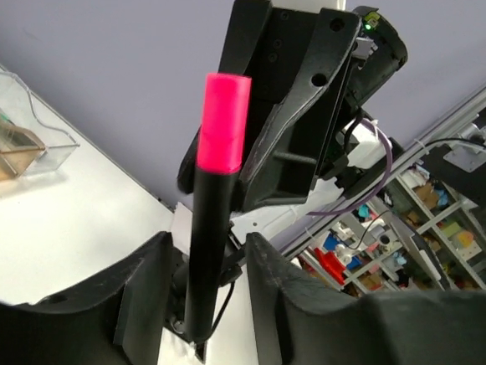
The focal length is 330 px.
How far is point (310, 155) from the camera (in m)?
0.181
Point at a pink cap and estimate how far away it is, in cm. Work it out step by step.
Position in the image: (227, 100)
Opposite edges: (217, 173), (229, 75)
Apparent size = sqrt((229 - 217)^2 + (173 - 75)^2) = 99 px
Real size: about 3.3 cm
Depth = focal length * real size / apparent size = 330 * 3.3 / 99 = 11.0 cm
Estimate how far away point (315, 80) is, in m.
0.160
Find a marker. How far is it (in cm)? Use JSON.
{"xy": [221, 142], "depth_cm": 11.2}
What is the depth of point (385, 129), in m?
0.753
